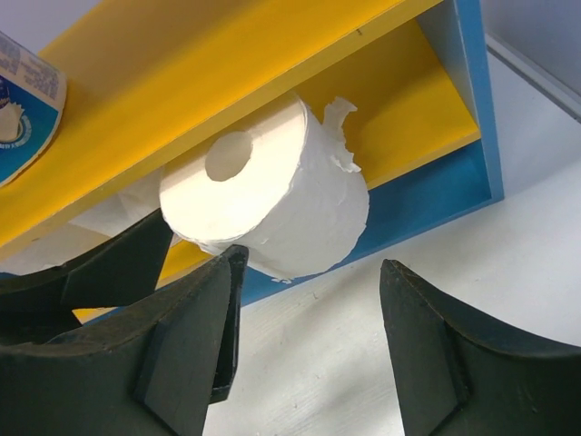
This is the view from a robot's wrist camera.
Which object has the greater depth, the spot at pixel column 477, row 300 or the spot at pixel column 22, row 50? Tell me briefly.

the spot at pixel column 477, row 300

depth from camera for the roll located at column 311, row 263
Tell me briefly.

It's roughly 10.7 in from the lens.

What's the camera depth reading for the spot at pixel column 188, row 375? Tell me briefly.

Close to 3.9 in.

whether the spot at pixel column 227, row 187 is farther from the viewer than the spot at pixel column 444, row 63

no

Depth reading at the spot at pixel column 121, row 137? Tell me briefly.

10.0 in, roughly.

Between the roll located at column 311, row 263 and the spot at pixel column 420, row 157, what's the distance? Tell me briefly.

approx 4.5 in

